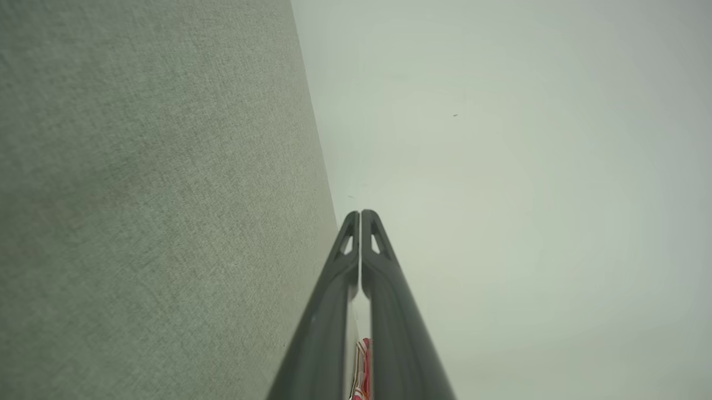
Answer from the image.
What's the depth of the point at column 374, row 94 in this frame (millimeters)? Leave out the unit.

460

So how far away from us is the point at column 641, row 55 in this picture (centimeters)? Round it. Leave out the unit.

40

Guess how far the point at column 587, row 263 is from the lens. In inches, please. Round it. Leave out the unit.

21

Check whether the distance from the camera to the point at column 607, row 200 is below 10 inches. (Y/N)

N

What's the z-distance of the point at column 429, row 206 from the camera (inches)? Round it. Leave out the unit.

21

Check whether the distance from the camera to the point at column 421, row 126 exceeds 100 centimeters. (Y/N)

N

